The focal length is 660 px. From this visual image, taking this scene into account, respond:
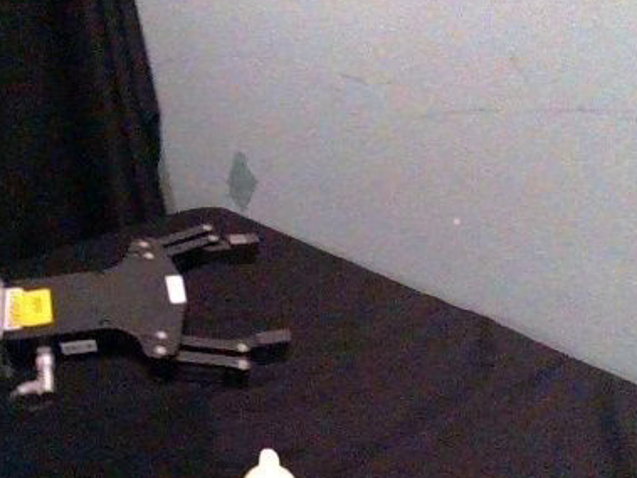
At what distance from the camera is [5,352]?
31.9cm

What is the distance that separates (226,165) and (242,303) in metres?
0.274

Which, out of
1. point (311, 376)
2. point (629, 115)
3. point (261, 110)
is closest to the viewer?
point (629, 115)

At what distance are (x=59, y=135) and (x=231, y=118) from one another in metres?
0.290

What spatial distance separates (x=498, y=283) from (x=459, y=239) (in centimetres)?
4.9

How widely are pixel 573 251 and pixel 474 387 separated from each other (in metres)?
0.119

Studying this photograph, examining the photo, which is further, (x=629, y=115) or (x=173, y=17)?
(x=173, y=17)

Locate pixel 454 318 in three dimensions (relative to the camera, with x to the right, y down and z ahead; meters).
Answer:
(0.111, 0.067, 0.564)

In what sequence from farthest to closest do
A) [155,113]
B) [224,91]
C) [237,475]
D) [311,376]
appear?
1. [155,113]
2. [224,91]
3. [311,376]
4. [237,475]

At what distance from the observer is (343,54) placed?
24.23 inches

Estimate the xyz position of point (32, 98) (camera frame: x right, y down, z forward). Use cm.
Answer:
(-39.1, -19.3, 88.3)

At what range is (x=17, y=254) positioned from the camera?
91.8 cm

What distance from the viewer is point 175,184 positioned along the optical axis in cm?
97.8

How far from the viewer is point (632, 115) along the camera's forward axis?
0.434 meters

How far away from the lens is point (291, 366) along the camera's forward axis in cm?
51.7

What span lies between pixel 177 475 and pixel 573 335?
0.306 metres

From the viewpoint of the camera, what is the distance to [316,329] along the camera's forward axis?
567 mm

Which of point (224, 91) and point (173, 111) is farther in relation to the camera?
point (173, 111)

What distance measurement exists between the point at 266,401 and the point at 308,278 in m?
0.201

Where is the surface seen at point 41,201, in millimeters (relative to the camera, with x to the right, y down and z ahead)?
(-400, -56, 924)

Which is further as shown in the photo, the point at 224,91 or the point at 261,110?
the point at 224,91

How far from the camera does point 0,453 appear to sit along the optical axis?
0.427m

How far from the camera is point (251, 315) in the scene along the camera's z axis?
1.963 ft
